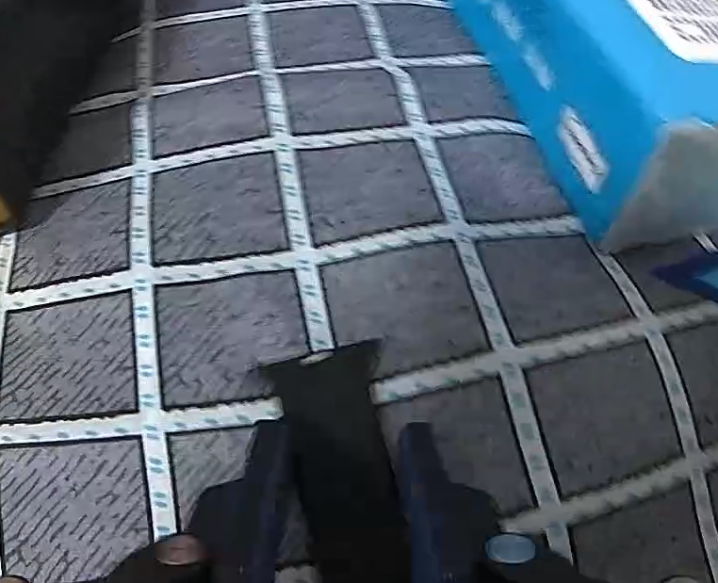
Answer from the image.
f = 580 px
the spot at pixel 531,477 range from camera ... 5 inches
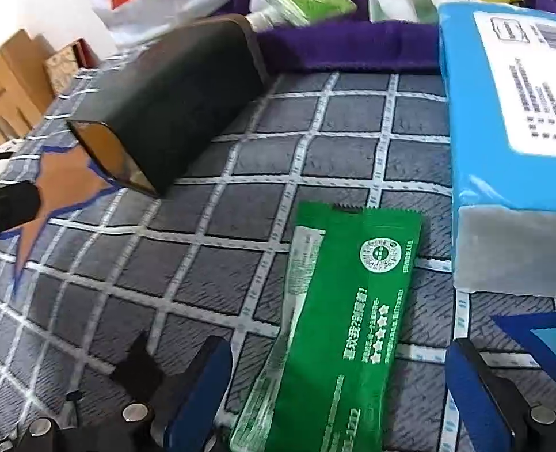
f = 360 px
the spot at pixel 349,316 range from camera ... 5 inches
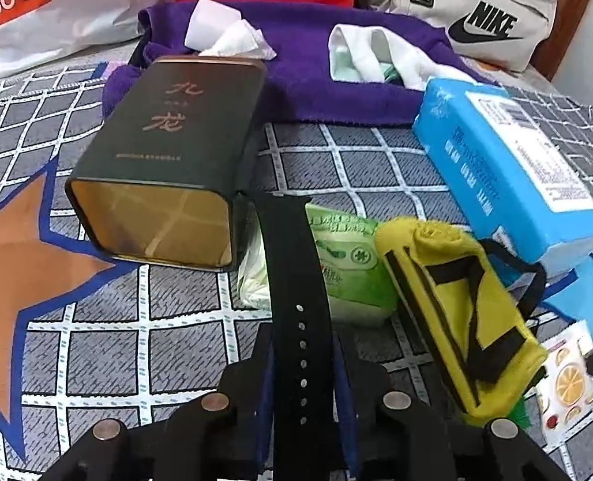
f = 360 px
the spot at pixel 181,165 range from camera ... 5 inches
